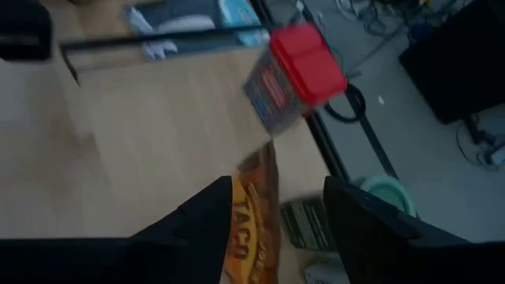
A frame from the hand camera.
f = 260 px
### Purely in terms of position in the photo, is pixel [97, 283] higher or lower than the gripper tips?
lower

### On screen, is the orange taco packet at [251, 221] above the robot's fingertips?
no

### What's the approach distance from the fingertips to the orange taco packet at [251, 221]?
1.2cm

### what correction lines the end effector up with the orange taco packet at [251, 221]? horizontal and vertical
1.2cm to the left; 2.7cm down

